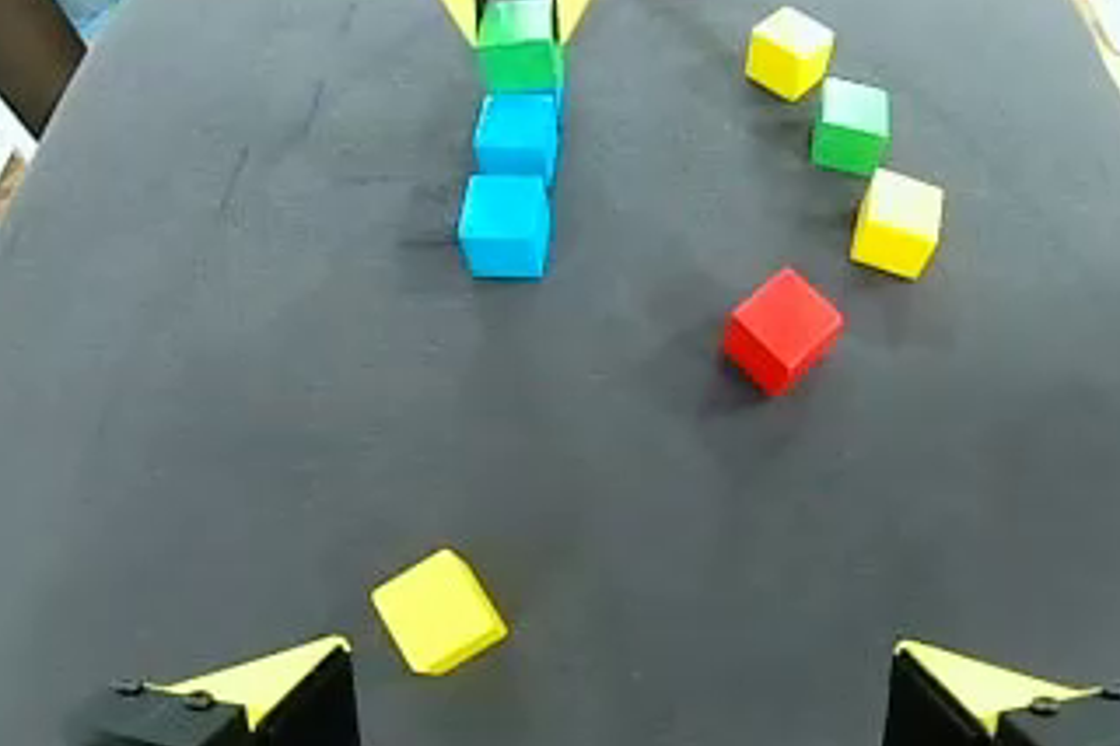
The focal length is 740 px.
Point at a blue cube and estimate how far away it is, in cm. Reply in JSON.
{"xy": [509, 208], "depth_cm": 28.1}
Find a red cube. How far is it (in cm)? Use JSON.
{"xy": [782, 330], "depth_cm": 25.8}
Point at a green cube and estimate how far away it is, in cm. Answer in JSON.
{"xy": [852, 113], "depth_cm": 29.8}
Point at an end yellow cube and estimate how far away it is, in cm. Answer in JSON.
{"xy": [901, 218], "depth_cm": 27.4}
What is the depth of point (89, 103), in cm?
36.0
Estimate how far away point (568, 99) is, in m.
0.340
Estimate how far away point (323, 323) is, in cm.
29.4
